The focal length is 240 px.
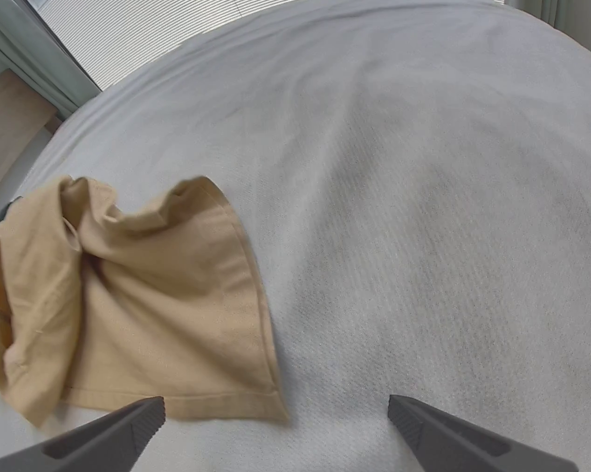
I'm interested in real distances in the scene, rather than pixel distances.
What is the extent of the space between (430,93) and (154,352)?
0.905 ft

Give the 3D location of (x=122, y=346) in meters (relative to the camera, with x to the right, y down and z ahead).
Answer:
(-0.107, 0.065, 0.116)

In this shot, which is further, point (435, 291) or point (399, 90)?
point (399, 90)

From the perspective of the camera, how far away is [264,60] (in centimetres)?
31.6

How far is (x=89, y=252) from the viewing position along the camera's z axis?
139 mm

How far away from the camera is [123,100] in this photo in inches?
19.54

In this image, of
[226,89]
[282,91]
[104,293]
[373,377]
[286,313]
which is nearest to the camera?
[373,377]

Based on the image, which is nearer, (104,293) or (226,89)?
(104,293)

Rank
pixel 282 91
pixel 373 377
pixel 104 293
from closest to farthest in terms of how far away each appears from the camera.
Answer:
1. pixel 373 377
2. pixel 104 293
3. pixel 282 91

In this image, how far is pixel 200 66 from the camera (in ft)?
1.339

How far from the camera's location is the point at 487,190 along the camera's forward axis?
11.9cm

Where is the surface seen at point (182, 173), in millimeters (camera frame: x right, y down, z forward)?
(-102, -60, 209)

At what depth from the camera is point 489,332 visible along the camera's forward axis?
84 millimetres

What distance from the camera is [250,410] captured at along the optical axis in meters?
0.089

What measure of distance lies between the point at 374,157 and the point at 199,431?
186mm

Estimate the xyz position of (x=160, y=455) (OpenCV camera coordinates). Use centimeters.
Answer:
(-7.2, 11.5, 8.4)

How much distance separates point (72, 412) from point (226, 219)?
19.5cm

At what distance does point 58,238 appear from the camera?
0.425 ft

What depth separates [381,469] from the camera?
6.6 centimetres

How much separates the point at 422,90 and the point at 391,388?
22.3 cm

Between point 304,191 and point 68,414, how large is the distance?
0.813ft

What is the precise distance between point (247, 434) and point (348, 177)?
0.492 feet

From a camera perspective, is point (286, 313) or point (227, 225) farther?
point (227, 225)
